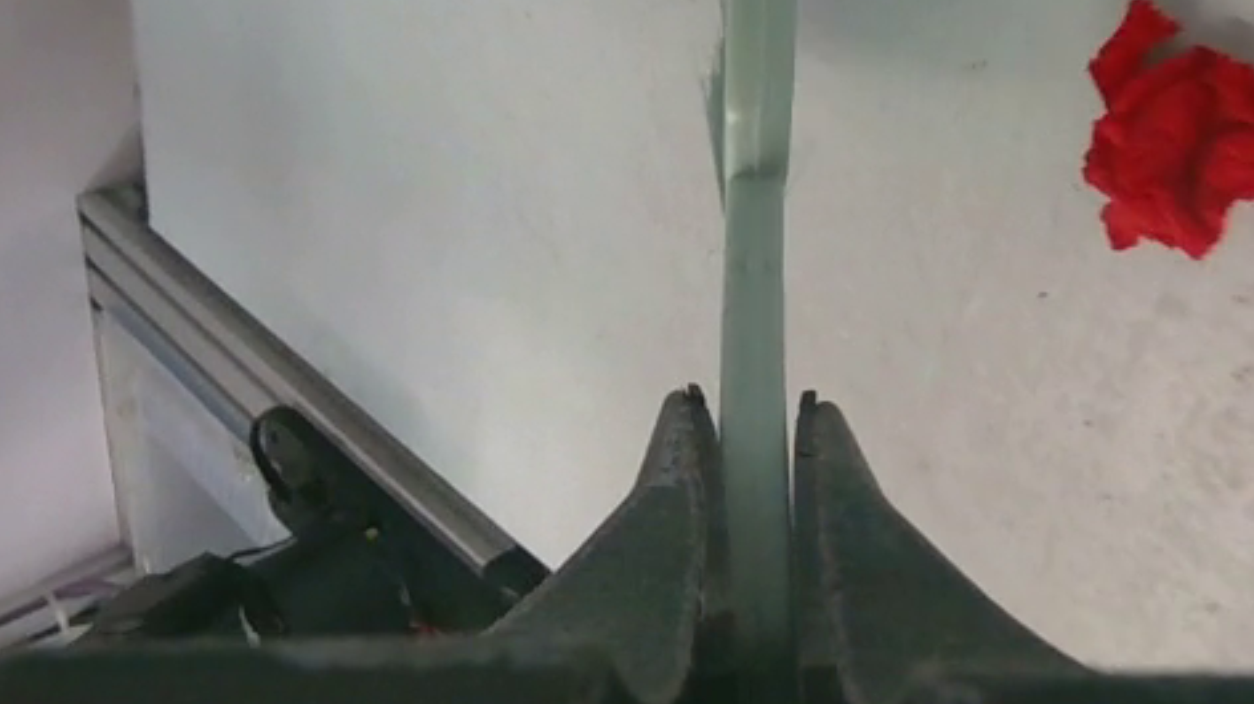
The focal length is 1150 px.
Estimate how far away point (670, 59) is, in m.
0.333
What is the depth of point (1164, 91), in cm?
23.4
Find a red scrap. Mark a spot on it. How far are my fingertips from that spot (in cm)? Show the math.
Where the fingertips would meet: pixel (767, 423), depth ≈ 14.9 cm
Red scrap: pixel (1196, 134), depth ≈ 23.4 cm
Forward = object depth − fingertip depth = 23.4 − 14.9 = 8.5 cm
Right of the fingertips ≈ 8.7 cm
Down from the fingertips ≈ -4.9 cm
Distance = √(forward² + right² + down²) = √(8.5² + 8.7² + (-4.9)²) = 13.1 cm
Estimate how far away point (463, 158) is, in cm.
41.2
